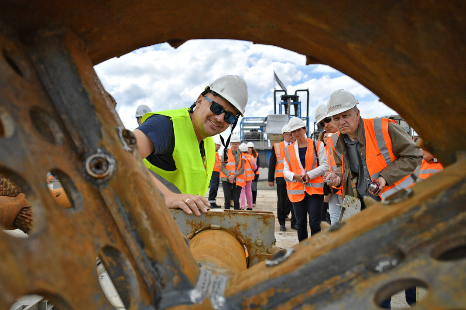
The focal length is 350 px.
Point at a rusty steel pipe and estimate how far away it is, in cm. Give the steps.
Location: (218, 251)
Endpoints: (191, 238), (246, 266)
Size in pixels = √((246 - 191)² + (266 - 238)²) = 62 px
Real size ≈ 28.5 cm
Distance = focal length × real size / size in pixels = 350 × 28.5 / 62 = 160.9 cm
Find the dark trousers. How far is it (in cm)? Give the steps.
Location: (313, 213)
Endpoints: (303, 239), (312, 194)
Size in pixels = √((312 - 303)² + (239 - 194)²) = 46 px
Real size ≈ 57.2 cm
Distance = focal length × real size / size in pixels = 350 × 57.2 / 46 = 435.2 cm
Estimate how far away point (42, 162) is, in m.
0.989
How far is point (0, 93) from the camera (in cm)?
95.2
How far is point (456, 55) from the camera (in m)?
1.024
